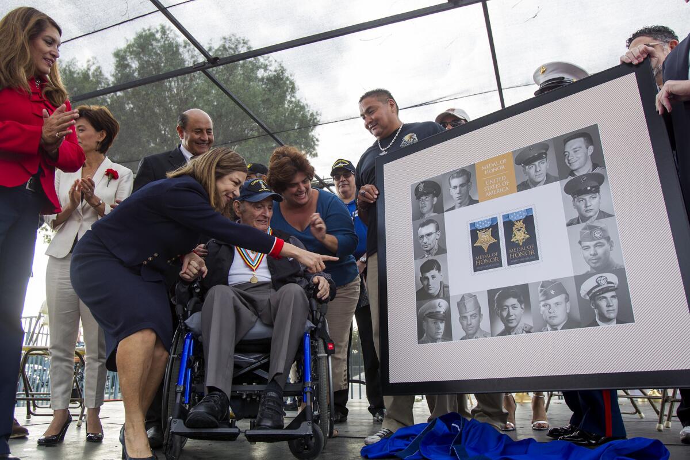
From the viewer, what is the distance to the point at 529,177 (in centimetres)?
208

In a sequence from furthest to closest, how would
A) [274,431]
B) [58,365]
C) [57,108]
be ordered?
[58,365] > [57,108] > [274,431]

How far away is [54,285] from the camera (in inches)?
111

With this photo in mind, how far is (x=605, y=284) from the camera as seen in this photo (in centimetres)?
177

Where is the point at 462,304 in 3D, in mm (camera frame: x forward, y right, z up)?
(2164, 505, -319)

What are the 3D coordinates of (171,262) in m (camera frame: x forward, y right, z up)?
(2.20, -0.76, -0.14)

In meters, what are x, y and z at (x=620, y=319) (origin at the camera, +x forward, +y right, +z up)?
(1.71, 0.94, -0.30)

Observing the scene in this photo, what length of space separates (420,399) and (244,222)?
22.4 feet

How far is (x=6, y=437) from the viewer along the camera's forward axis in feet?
6.05

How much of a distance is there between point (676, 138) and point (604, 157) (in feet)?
0.99

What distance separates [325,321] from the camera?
250cm

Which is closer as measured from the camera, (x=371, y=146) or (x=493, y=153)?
(x=493, y=153)

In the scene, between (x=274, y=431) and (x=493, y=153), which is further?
(x=493, y=153)

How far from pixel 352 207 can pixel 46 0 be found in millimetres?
2977

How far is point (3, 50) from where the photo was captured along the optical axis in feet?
6.66

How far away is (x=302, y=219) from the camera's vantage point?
3320 mm

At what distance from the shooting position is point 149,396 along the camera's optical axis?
6.73 ft

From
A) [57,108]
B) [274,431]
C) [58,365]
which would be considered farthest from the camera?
[58,365]

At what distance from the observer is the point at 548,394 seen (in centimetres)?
519

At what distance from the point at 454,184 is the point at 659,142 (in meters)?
0.83

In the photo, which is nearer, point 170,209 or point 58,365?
point 170,209

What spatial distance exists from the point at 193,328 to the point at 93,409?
1.01 metres

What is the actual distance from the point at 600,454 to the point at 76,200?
2.78 meters
